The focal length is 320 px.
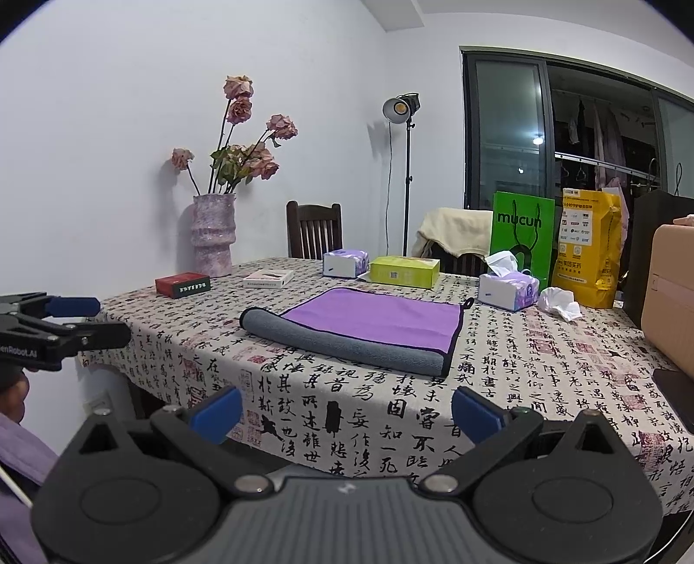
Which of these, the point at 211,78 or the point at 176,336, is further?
the point at 211,78

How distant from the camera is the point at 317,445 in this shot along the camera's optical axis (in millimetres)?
360

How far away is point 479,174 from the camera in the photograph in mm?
2116

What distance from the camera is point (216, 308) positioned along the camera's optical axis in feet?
1.95

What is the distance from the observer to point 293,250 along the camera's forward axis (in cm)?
139.8

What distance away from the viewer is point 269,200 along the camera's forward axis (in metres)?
1.23

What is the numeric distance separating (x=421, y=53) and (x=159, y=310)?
2.60 m

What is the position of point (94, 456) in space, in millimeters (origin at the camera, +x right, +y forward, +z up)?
(-57, 50, -32)

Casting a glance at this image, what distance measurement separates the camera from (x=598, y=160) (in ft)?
7.26

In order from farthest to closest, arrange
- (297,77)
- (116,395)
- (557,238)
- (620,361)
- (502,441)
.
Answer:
(297,77) → (557,238) → (116,395) → (620,361) → (502,441)

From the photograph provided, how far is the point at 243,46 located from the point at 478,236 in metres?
1.47

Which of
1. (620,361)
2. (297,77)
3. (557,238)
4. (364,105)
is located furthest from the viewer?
(364,105)

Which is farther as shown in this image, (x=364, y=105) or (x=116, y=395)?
(x=364, y=105)

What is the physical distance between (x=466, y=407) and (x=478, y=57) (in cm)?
281.0

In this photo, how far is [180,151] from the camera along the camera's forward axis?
724 millimetres

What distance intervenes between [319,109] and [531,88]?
1.73 meters

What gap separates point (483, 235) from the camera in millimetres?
1611

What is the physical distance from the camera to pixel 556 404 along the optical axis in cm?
28.9

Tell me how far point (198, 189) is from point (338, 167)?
104.8 centimetres

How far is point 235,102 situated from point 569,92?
146.54 inches

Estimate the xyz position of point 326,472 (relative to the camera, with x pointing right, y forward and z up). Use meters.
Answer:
(-0.028, 0.365, -0.198)

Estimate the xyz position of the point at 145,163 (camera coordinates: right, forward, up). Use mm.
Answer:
(-563, 693, 413)

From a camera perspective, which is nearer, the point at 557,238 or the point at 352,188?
the point at 557,238
